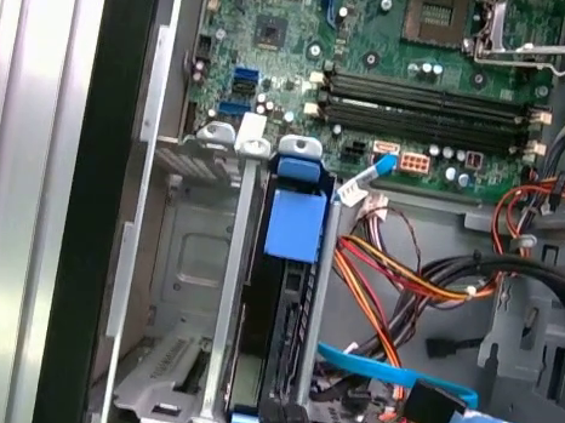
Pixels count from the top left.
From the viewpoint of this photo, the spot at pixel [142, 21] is 18 centimetres away.
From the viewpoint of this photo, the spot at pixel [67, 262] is 17 centimetres away.
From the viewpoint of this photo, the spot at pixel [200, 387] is 23 centimetres away.
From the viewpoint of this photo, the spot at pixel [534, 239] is 31 centimetres away.
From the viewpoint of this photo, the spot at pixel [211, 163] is 25 centimetres away.
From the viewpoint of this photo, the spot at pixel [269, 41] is 34 centimetres away.
